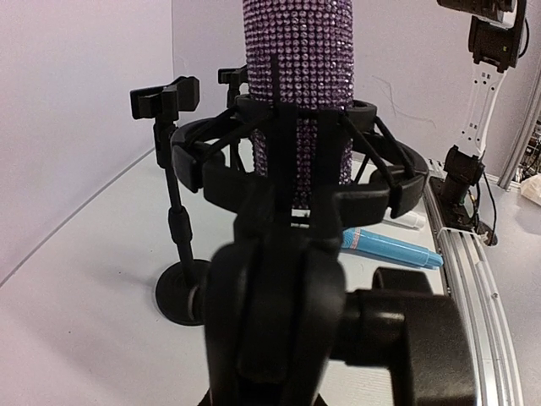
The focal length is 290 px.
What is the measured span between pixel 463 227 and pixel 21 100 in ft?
2.895

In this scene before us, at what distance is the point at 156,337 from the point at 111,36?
23.92 inches

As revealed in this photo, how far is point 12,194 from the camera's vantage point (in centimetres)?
37.6

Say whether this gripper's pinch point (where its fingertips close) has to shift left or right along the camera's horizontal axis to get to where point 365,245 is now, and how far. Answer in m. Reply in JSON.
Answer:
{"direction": "right", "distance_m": 0.170}

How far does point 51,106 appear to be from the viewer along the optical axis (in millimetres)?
425

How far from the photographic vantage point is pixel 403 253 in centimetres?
43.6

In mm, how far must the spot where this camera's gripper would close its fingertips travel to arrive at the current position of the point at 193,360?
269

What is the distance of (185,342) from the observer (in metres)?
0.324

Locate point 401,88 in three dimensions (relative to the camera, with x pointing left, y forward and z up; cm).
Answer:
(-36.1, 65.5, 28.6)

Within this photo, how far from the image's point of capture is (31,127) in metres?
0.391

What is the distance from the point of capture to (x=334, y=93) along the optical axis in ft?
0.283

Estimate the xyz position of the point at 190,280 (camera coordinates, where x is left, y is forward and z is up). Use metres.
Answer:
(0.096, 0.367, -0.110)

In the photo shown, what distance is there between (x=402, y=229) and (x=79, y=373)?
589 mm

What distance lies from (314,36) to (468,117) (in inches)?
20.58

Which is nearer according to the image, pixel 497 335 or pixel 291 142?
pixel 291 142

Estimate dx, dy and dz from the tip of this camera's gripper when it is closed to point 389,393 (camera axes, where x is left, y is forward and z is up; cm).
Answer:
(-15.2, 17.4, -18.2)

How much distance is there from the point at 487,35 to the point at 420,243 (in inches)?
15.68

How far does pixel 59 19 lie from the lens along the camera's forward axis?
0.371 metres

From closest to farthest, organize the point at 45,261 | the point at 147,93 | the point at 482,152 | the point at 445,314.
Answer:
the point at 445,314
the point at 147,93
the point at 45,261
the point at 482,152

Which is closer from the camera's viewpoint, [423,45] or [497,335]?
[497,335]

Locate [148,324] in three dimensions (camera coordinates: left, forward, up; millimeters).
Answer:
(152, 339, -168)

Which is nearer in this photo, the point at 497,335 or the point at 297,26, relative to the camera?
the point at 297,26

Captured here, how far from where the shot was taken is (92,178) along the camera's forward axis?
0.582 metres

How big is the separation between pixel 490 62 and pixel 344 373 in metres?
0.527

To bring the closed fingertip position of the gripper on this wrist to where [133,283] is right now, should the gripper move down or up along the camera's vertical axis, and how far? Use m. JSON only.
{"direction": "down", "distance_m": 0.076}

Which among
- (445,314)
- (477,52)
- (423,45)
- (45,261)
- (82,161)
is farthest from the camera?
(423,45)

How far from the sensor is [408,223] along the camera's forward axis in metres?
0.518
